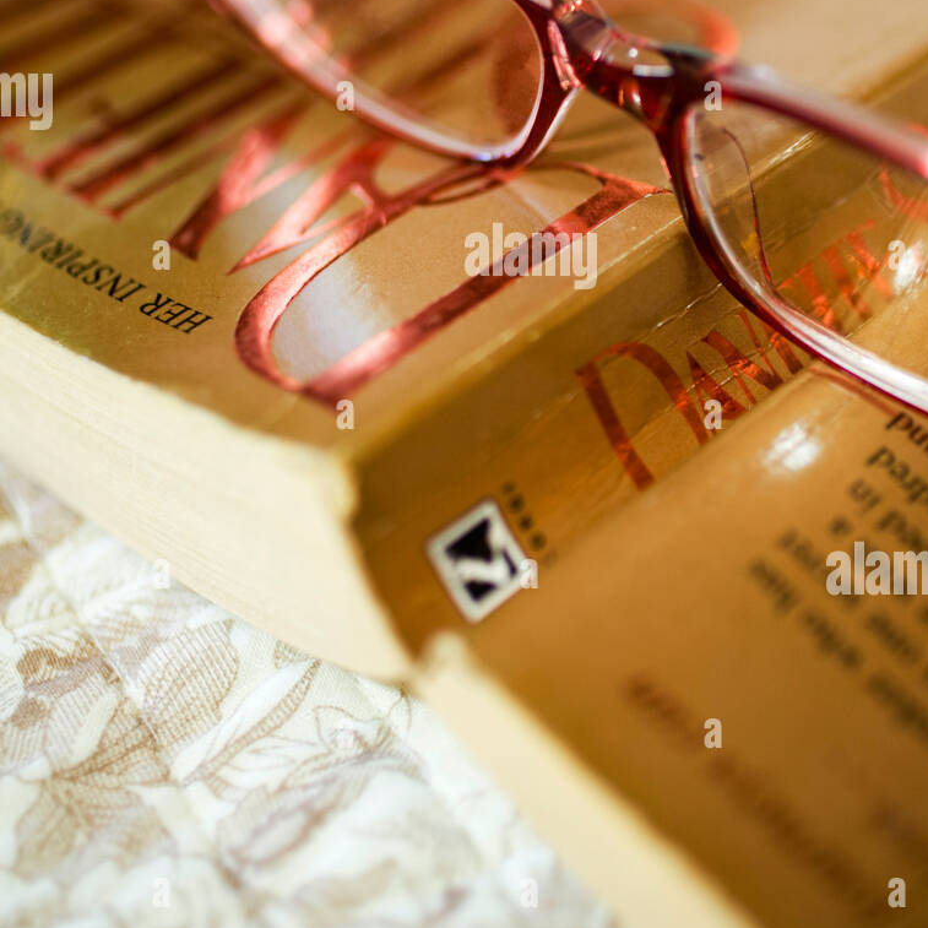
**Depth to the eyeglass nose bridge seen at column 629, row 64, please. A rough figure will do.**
0.15 m

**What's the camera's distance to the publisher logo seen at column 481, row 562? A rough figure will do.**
0.14 m

